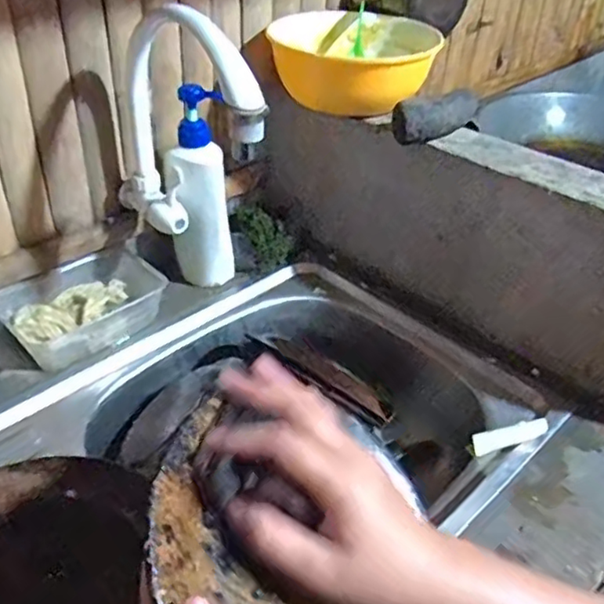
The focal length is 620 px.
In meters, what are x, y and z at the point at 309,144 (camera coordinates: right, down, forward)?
(0.010, -0.209, 0.820)

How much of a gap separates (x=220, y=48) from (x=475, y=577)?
0.417 m

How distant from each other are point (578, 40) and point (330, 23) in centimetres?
94.0

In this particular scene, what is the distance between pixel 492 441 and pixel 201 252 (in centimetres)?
39.3

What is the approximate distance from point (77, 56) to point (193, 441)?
47.7 cm

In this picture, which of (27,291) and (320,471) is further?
(27,291)

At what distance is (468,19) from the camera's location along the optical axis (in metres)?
1.114

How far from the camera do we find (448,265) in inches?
29.29

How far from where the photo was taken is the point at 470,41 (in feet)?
3.744

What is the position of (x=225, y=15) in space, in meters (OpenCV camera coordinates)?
(-0.092, -0.342, 0.735)

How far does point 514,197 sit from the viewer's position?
644 mm

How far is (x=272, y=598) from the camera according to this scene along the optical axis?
1.047 feet

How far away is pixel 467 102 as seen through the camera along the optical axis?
69.4 centimetres

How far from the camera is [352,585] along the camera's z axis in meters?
0.302

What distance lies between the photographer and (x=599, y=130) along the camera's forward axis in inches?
50.70

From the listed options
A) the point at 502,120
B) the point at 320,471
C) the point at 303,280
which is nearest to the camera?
the point at 320,471

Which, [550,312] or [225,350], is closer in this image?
[550,312]

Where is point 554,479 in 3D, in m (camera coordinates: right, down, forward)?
(0.231, 0.163, 0.577)

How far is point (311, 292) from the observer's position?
0.812 meters

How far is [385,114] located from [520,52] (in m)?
0.778

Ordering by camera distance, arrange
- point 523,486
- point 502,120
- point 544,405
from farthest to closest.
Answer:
point 502,120 > point 544,405 > point 523,486

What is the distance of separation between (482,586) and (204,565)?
0.147 meters

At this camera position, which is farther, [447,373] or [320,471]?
[447,373]
